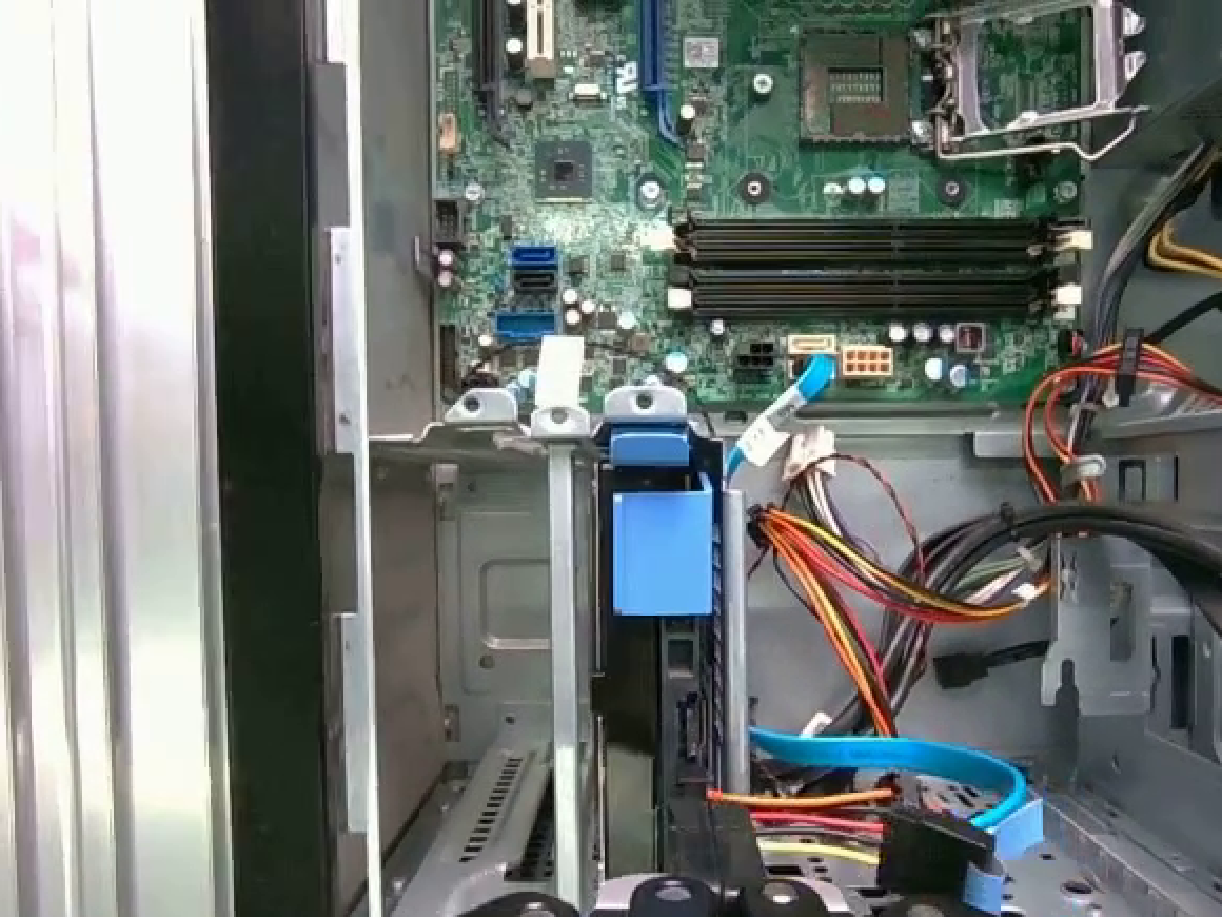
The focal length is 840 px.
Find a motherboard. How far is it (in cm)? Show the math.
Location: (700, 188)
Opposite edges: (435, 205), (1077, 205)
Size in the image = 1077 - 435 = 642 px
Real size ~ 24.2 cm
Distance = focal length * real size / size in the image = 840 * 24.2 / 642 = 31.7 cm
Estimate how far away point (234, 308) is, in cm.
15.8
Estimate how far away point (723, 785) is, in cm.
18.8
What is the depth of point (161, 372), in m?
0.33
